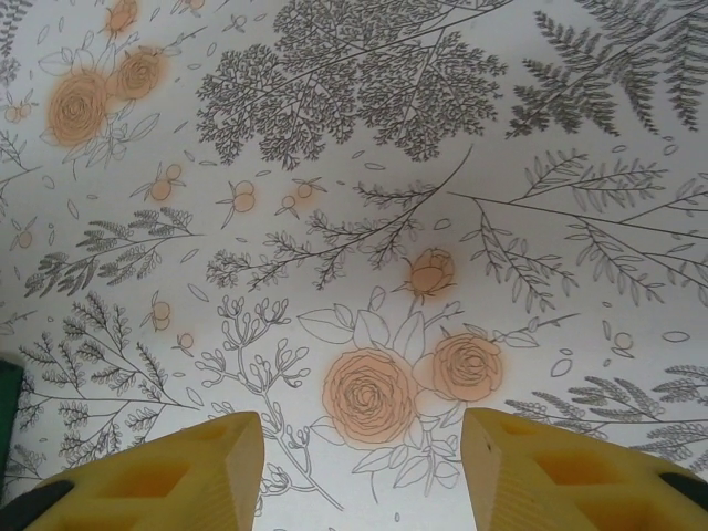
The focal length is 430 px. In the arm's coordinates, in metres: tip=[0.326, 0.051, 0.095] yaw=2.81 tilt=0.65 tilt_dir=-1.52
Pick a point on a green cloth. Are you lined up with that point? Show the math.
Green cloth: pixel (11, 373)
Going straight down, the gripper lands at: (417, 385)
Error right in the image: about -0.207 m
Error up in the image: about 0.003 m
Image right, in the arm's axes = (cos(yaw), sin(yaw)) = (cos(2.81), sin(2.81)) = (-0.946, 0.326)
Image up, in the arm's axes = (-sin(yaw), cos(yaw)) = (-0.326, -0.946)
Move = error right * image right + error up * image up = -0.207 * (-0.946, 0.326) + 0.003 * (-0.326, -0.946) = (0.195, -0.070) m
Goal = tip + move = (0.326, 0.051) + (0.195, -0.070) = (0.521, -0.019) m
Length of the move = sqrt(0.195^2 + (-0.070)^2) = 0.207 m
Lined up (within 0.02 m)? 0.207 >= 0.02, so no
